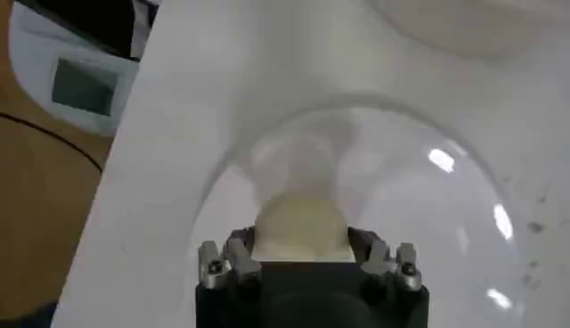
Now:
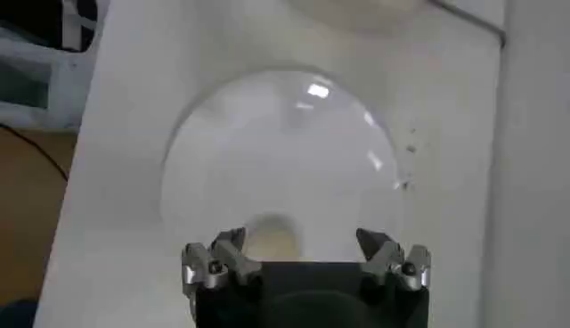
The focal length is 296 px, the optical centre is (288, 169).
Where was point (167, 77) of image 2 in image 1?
[214, 106]
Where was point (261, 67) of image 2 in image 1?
[333, 99]
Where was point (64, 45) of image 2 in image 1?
[132, 55]
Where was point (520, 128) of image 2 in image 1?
out of view
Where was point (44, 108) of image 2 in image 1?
[108, 116]
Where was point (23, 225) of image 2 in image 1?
[80, 224]
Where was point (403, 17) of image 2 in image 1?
[542, 37]
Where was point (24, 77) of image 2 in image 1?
[94, 84]
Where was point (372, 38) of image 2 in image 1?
[491, 66]
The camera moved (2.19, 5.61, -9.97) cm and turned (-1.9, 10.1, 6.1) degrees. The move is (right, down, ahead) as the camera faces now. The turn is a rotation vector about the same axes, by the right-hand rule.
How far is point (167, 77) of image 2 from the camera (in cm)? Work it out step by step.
Match in image 1: (214, 106)
Lens distortion: small
With the camera's turn undone = (214, 106) rotated by (1.9, -10.1, -6.1) degrees = (147, 103)
Shift in y = 103 - 77 = 26 px
Pixels from centre = 103 - 169 = -66 px
Depth = (focal length · move down - pixels from centre · move ahead) / shift = (296 · 5.61 - (-66) · (-9.97)) / 26 = (1660.56 - 658.02) / 26 = 1002.54 / 26 = 38.6 cm
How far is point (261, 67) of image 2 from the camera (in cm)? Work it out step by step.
Match in image 1: (333, 99)
Lens distortion: small
With the camera's turn undone = (333, 99) rotated by (1.9, -10.1, -6.1) degrees = (273, 88)
Shift in y = 88 - 67 = 21 px
Pixels from centre = 88 - 169 = -81 px
Depth = (focal length · move down - pixels from centre · move ahead) / shift = (296 · 5.61 - (-81) · (-9.97)) / 21 = (1660.56 - 807.57) / 21 = 852.99 / 21 = 40.6 cm
